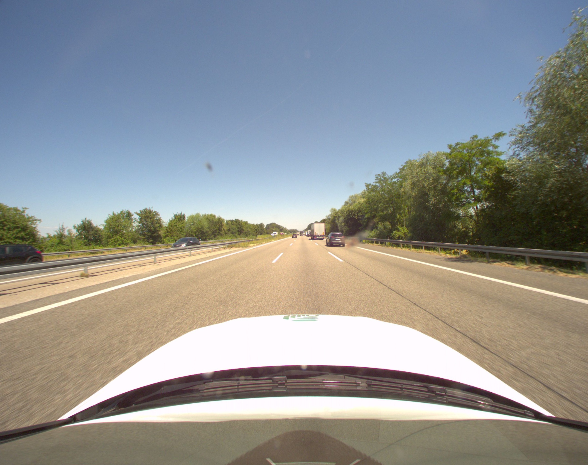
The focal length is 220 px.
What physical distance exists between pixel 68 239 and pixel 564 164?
52064 millimetres

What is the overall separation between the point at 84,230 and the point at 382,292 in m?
44.1

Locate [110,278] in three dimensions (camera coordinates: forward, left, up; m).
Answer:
(7.96, 6.80, -1.71)

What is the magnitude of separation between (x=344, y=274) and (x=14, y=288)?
1069cm

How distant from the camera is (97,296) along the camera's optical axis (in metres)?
5.60

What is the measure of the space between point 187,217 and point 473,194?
207 ft

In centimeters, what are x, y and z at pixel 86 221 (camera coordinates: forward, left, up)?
(3359, 3228, 149)

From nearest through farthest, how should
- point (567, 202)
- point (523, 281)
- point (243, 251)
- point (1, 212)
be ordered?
1. point (523, 281)
2. point (567, 202)
3. point (243, 251)
4. point (1, 212)

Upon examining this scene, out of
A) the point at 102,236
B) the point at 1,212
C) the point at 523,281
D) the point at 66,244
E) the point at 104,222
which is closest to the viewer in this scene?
the point at 523,281

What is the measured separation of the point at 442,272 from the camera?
8.25 m

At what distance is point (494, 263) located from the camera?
10.1m

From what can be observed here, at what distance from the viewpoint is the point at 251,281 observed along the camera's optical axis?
23.3 feet

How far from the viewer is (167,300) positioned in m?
5.18

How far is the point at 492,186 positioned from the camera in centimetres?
1499

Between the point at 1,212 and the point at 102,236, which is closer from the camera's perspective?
the point at 1,212

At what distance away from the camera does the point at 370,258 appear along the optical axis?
41.9 ft

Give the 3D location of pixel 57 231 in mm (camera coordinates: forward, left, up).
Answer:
(27841, 30456, -74)

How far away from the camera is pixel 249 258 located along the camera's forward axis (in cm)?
1387

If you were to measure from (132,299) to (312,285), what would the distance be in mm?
4506

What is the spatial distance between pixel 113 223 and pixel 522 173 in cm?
5417

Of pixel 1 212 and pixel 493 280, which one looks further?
pixel 1 212

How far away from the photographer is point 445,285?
6154 mm

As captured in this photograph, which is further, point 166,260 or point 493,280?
point 166,260
